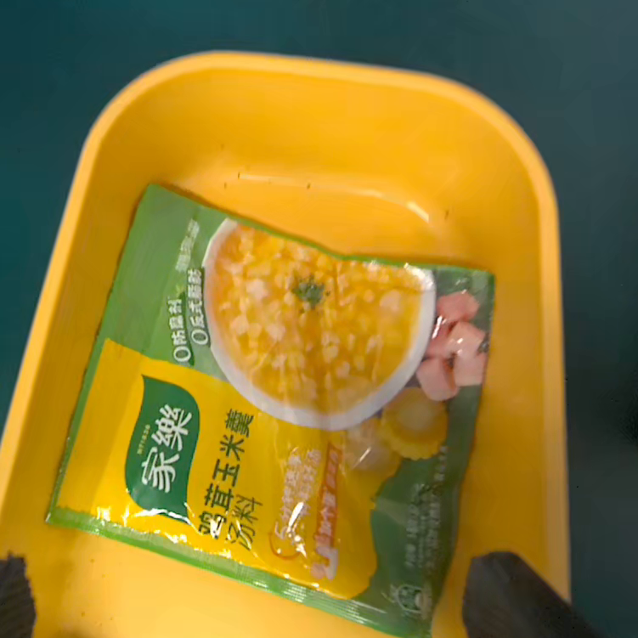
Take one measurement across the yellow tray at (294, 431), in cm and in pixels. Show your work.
Real span ≈ 17.8 cm
Edge pixels: (4, 431), (563, 431)
Apparent span = 563 − 4 = 559 px
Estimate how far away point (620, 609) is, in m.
0.21
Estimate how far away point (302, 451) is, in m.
0.22
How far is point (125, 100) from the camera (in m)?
0.22
